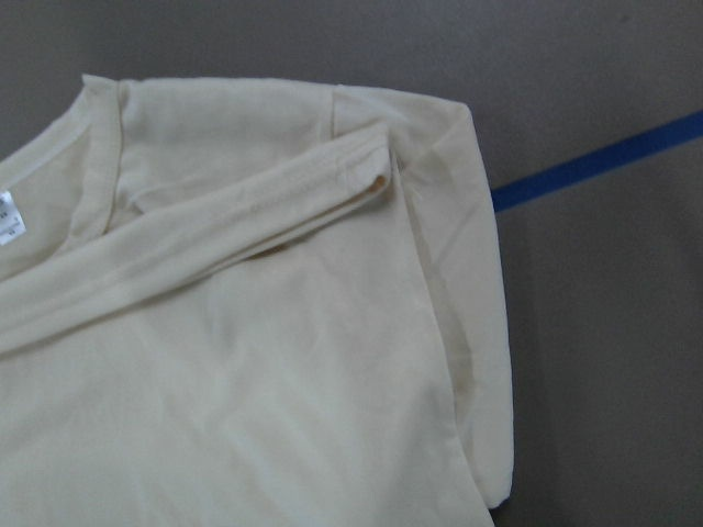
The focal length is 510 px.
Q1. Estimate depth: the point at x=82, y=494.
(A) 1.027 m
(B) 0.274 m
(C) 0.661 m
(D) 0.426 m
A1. B

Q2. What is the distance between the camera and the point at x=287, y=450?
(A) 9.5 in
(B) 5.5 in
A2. A

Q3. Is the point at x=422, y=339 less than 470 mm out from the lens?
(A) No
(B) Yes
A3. B

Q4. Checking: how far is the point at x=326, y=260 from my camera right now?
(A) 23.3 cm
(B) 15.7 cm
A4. A

